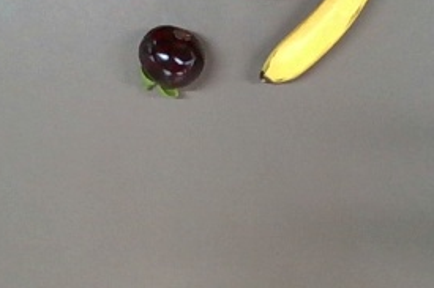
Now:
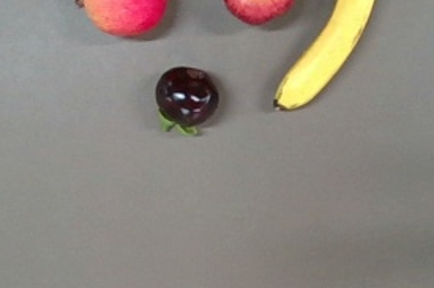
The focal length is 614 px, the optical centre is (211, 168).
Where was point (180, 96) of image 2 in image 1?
[164, 57]
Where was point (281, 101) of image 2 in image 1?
[268, 74]
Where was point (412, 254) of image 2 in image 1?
[382, 242]
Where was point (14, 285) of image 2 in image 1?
out of view
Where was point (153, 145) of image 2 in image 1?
[133, 103]
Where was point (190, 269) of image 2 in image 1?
[157, 232]
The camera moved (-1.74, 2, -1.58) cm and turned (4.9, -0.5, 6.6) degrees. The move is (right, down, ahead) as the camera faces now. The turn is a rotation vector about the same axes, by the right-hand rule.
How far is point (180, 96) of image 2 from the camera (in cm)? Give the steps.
In image 1: (164, 57)
Lens distortion: small
With the camera's turn undone = (164, 57) rotated by (-4.9, 0.5, -6.6) degrees = (161, 116)
Shift in y = 116 - 96 = 20 px
Pixels from centre = 116 - 168 = -52 px
Depth = (focal length · move down - pixels from centre · move ahead) / shift = (614 · 2 - (-52) · (-1.58)) / 20 = (1228 - 82.16) / 20 = 1145.84 / 20 = 57.3 cm
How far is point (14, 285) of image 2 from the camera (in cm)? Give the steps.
In image 1: out of view, so can't triangulate
Depth by eye ≈ 67.0 cm
